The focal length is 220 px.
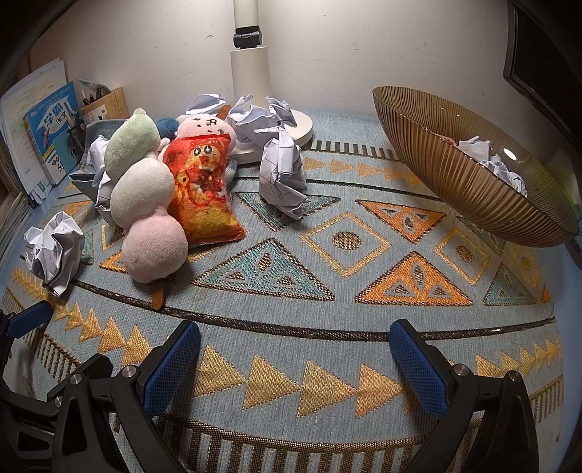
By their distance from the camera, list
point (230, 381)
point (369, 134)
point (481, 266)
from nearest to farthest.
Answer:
1. point (230, 381)
2. point (481, 266)
3. point (369, 134)

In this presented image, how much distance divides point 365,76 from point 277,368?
35.7 cm

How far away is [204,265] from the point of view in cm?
13.8

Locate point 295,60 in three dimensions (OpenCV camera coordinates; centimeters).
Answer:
(0.3, -27.5, 23.6)

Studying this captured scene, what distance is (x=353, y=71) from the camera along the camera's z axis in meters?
0.236

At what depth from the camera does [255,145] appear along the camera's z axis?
0.192 metres

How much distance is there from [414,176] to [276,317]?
19.7 centimetres

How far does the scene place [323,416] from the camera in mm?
83

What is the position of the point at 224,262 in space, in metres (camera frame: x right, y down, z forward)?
(-0.044, 0.007, 0.139)

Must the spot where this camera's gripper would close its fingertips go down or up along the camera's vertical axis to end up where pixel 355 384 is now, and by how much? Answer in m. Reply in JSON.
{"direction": "down", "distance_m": 0.029}

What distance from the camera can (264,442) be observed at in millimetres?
75

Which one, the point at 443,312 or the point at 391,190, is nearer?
the point at 443,312

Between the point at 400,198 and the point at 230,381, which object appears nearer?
the point at 230,381

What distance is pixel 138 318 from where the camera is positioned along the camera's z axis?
0.113 metres

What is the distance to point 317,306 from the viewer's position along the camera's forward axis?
0.121m

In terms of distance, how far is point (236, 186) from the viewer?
18.6cm

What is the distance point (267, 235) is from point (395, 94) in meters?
0.246

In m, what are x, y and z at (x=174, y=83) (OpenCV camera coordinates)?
(-0.199, -0.282, 0.256)

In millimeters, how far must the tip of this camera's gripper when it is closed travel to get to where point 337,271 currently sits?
36

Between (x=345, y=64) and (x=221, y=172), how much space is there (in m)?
0.259

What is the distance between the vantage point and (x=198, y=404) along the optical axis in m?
0.085

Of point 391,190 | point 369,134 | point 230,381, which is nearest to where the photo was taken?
point 230,381

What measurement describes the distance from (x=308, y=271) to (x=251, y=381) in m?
0.072

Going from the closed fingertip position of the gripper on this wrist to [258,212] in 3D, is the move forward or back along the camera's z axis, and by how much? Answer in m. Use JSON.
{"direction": "forward", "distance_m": 0.038}

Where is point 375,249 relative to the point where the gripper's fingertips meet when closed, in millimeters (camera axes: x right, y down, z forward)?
(55, -37, 16)

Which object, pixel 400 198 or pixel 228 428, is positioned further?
pixel 400 198

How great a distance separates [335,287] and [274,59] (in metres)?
0.329
